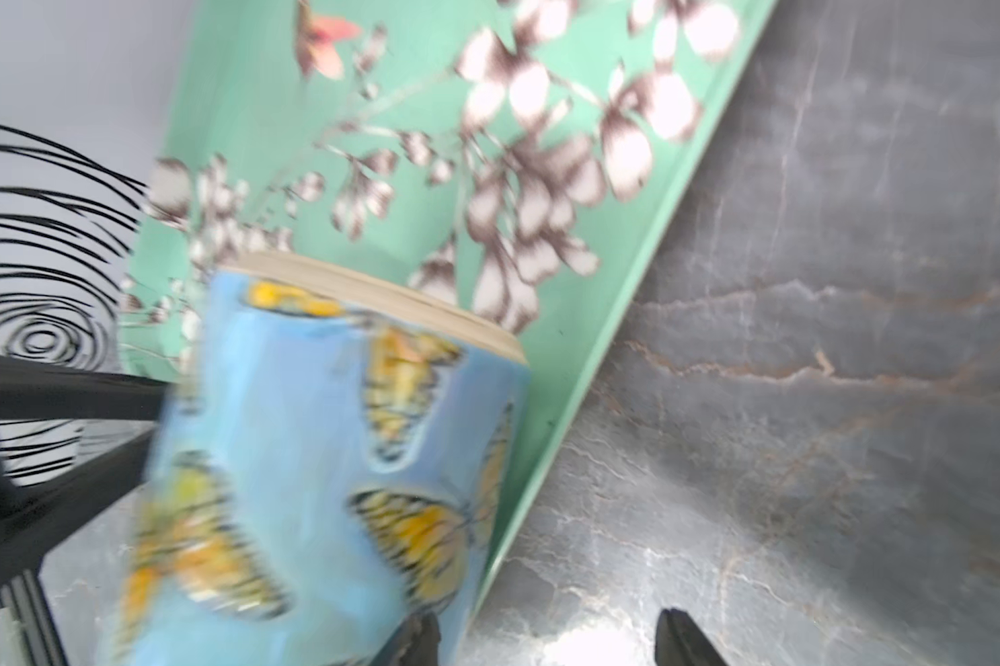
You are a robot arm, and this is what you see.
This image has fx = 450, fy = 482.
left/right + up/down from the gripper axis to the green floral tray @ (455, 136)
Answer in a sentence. Move 33 millimeters left and 86 millimeters up.
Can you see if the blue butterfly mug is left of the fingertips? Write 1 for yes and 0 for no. 1
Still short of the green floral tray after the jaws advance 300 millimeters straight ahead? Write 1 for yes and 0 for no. 0
